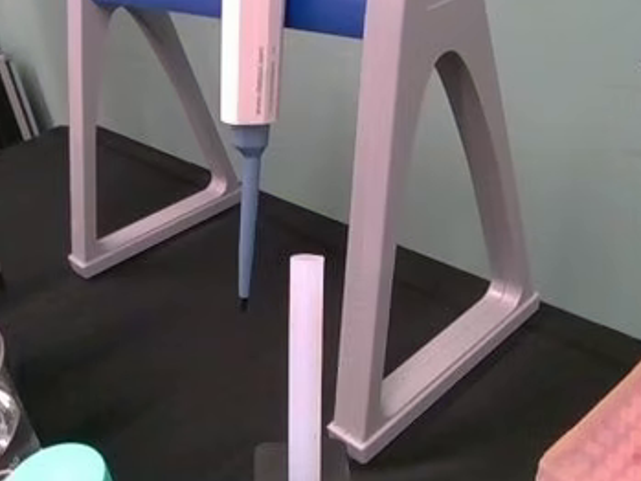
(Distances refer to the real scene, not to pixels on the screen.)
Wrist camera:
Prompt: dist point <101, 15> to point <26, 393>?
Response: 26.2 cm

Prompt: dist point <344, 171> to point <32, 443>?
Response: 68.9 cm

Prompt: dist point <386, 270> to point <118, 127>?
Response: 119.2 cm

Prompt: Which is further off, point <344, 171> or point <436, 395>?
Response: point <344, 171>

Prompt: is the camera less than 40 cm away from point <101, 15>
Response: no

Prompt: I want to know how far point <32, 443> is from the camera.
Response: 32.0 cm

